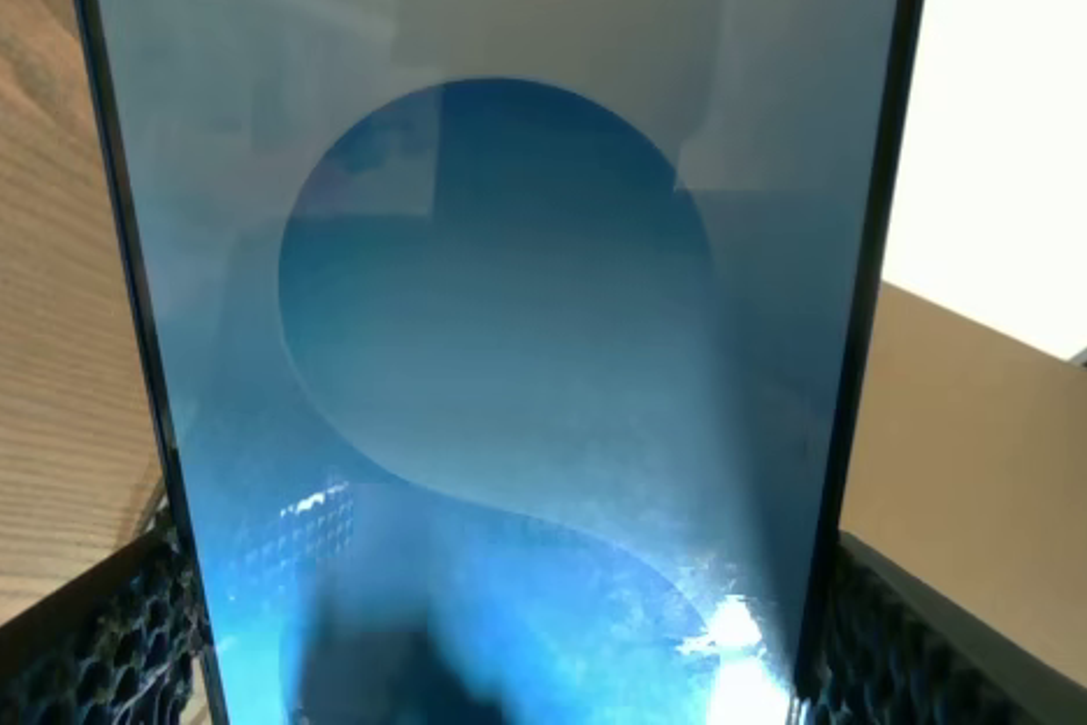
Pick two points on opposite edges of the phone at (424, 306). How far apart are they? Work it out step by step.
Actual span ≈ 7.4 cm
Edge pixels: (135, 306), (872, 306)
Apparent span = 872 − 135 = 737 px
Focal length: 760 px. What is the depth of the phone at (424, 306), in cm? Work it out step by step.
Depth = focal length × actual span / apparent span = 760 × 7.4 / 737 = 7.6 cm
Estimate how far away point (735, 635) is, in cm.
8.8
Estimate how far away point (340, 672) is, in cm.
9.4
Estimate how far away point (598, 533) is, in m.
0.08
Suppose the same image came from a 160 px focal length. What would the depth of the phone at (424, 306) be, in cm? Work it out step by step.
Depth = focal length × actual span / apparent span = 160 × 7.4 / 737 = 1.6 cm
